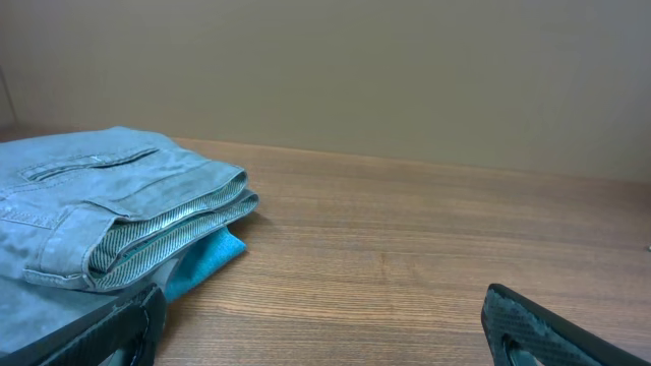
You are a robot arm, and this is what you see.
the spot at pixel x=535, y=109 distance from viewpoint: 0.584 meters.
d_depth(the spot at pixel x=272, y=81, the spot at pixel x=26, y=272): 0.348 meters.
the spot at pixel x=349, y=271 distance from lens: 0.355 meters.
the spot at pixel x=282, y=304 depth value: 0.307 meters.
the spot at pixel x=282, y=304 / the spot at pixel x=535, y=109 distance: 0.555 meters.
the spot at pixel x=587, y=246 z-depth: 0.450 meters.
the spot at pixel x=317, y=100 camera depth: 0.575 meters.
